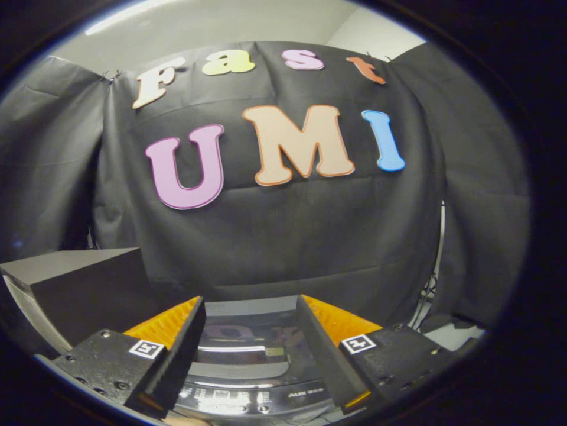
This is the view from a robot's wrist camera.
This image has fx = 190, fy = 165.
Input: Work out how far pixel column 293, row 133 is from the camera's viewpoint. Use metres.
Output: approx. 0.560 m
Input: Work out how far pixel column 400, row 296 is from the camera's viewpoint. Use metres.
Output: approx. 0.672 m
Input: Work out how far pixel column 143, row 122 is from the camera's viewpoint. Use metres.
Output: approx. 0.545 m
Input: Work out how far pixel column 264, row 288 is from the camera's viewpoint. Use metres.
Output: approx. 0.605 m
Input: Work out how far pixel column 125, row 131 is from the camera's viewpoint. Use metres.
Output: approx. 0.539 m
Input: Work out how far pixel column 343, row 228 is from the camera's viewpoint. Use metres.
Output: approx. 0.613 m
